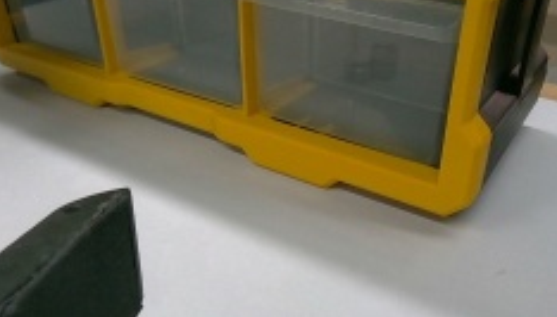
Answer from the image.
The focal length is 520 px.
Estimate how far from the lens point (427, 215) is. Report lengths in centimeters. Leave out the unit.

25.5

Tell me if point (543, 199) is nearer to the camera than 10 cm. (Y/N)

N

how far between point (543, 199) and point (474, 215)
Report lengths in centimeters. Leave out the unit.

4.5

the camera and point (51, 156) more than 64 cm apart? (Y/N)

N

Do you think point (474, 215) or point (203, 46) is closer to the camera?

point (474, 215)

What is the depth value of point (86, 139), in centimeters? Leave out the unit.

33.8

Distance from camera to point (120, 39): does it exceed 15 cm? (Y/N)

Y

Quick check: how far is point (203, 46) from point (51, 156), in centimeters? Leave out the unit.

11.1

